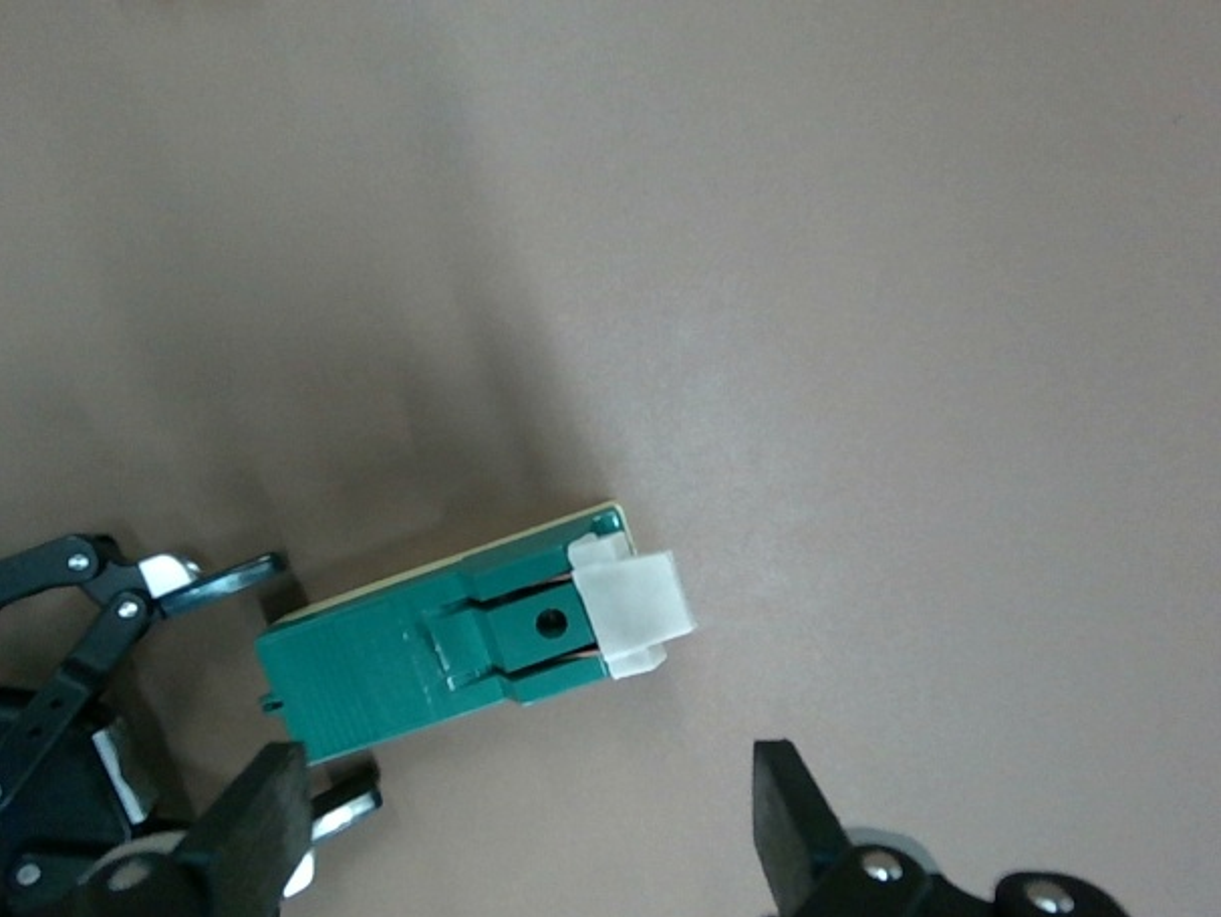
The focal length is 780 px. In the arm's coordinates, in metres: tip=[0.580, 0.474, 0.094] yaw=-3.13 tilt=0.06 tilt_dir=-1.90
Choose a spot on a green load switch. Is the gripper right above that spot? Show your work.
Green load switch: pixel (551, 609)
Going straight down, the gripper lands at: (537, 686)
Offset right in the image ≈ 0.004 m
Offset up in the image ≈ 0.021 m
Image right, in the arm's axes = (cos(yaw), sin(yaw)) = (cos(-3.13), sin(-3.13)) = (-1.000, -0.012)
Image up, in the arm's axes = (-sin(yaw), cos(yaw)) = (0.012, -1.000)
Move = offset right × image right + offset up × image up = 0.004 × (-1.000, -0.012) + 0.021 × (0.012, -1.000) = (-0.004, -0.021) m
Goal = tip + move = (0.580, 0.474) + (-0.004, -0.021) = (0.576, 0.453) m
Length of the move = √((-0.004)² + (-0.021)²) = 0.021 m
Lined up (within 0.02 m)? 0.021 ≥ 0.02, so no
